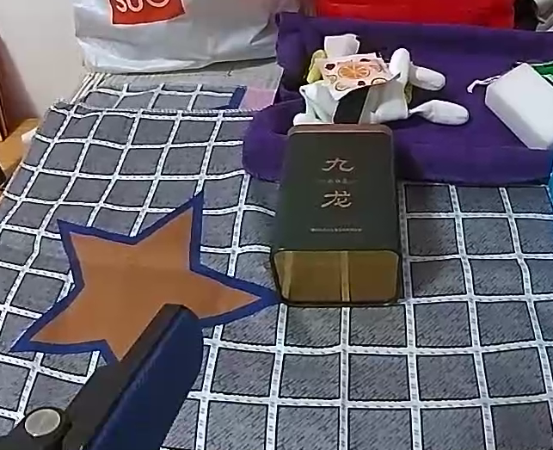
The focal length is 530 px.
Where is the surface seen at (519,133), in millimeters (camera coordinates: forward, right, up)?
(419, 209, 78)

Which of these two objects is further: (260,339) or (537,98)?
(537,98)

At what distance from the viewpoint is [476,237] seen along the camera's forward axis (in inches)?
14.79

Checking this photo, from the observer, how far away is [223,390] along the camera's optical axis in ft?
1.048

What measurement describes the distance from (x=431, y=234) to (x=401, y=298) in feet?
0.204

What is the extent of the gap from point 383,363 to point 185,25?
0.366 meters

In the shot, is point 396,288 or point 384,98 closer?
point 396,288

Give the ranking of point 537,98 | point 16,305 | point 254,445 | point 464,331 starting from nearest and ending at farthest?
1. point 254,445
2. point 464,331
3. point 16,305
4. point 537,98

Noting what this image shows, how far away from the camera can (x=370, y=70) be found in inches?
17.02

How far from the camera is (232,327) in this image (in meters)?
0.352

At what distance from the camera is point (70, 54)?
2.522ft

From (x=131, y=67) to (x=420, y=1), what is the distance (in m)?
0.327

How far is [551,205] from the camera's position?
1.245ft

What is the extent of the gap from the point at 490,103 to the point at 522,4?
0.196 meters

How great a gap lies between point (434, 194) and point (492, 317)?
0.119 m

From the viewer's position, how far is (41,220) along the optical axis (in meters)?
0.427

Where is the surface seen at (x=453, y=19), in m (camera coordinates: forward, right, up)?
(0.519, 0.186, 0.223)

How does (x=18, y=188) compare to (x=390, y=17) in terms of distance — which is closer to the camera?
(x=18, y=188)

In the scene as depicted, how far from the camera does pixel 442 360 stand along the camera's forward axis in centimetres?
31.6

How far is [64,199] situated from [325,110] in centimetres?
24.5

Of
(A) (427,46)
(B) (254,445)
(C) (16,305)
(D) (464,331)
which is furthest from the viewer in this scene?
(A) (427,46)

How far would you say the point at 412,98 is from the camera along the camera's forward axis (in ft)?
1.581

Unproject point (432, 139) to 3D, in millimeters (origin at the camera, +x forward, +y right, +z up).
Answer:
(444, 135, 74)
